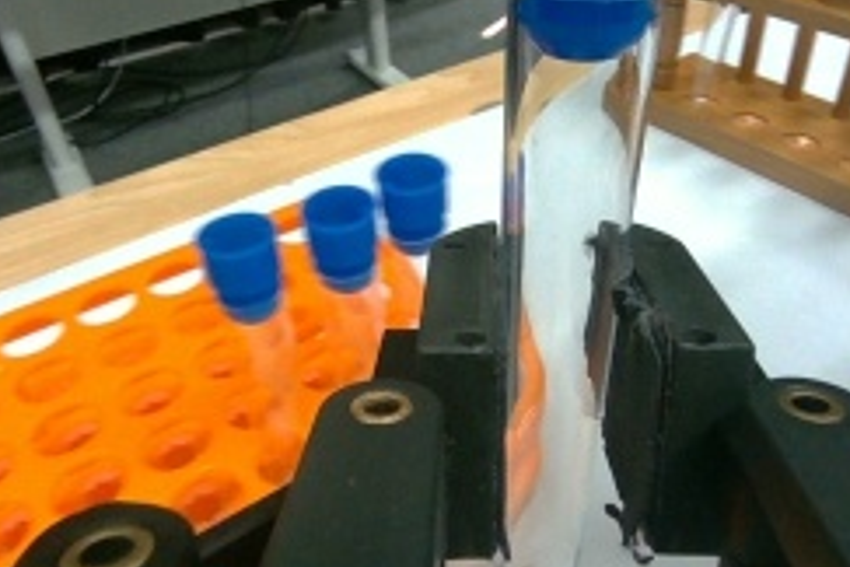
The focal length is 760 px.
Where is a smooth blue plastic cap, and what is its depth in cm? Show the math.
Location: (411, 173)
Opposite edges: (412, 155), (412, 253)
Apparent size = 253 - 155 = 98 px
Real size: about 2.2 cm
Depth = focal length * real size / apparent size = 760 * 2.2 / 98 = 17.1 cm
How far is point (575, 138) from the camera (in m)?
0.064
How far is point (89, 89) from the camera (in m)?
1.869
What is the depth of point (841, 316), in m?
0.296
